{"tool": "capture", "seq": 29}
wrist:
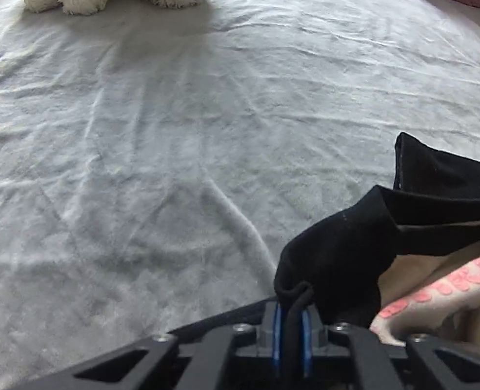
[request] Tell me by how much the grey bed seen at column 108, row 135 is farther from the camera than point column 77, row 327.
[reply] approximately 9.0 cm
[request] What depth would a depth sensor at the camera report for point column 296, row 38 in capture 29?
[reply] approximately 40.4 cm
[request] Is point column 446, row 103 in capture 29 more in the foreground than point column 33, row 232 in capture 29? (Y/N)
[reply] N
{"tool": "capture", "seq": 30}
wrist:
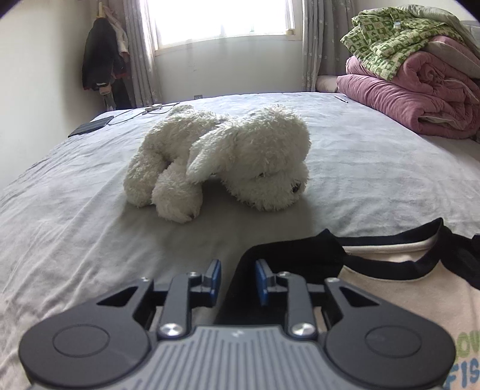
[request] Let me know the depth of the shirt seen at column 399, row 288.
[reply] approximately 15.9 cm
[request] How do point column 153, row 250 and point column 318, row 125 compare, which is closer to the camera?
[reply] point column 153, row 250
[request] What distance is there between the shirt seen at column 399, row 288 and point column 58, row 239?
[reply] approximately 43.0 cm
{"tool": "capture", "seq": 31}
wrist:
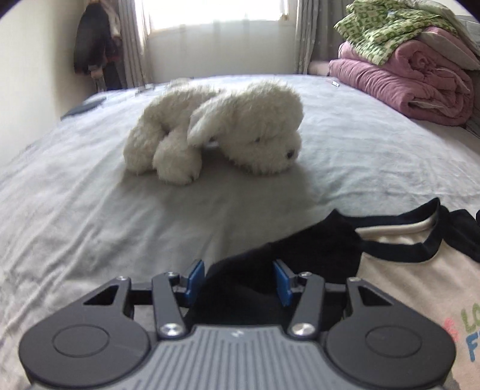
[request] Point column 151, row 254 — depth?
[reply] approximately 19.6 cm
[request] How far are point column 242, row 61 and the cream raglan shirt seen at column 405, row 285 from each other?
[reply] approximately 227.3 cm
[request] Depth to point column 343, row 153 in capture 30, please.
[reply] approximately 40.0 cm
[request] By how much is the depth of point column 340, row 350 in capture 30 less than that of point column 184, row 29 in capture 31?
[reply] 155.1 cm
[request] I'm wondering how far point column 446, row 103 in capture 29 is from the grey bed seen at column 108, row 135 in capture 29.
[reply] approximately 36.8 cm
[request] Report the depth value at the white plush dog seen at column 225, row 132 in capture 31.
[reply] approximately 25.1 cm
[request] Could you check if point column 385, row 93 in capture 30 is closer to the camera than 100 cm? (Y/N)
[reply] Y
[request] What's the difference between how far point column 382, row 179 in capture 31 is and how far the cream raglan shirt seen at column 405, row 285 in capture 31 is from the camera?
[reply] approximately 12.6 cm
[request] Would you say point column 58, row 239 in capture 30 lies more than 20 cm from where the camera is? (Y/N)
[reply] Y
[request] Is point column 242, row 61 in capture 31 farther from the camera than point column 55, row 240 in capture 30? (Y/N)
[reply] Y
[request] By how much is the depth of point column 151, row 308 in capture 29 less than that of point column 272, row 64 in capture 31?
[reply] 164.7 cm
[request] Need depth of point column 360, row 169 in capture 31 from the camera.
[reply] approximately 29.1 cm
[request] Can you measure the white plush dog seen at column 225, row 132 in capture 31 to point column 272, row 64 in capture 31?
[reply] approximately 210.5 cm
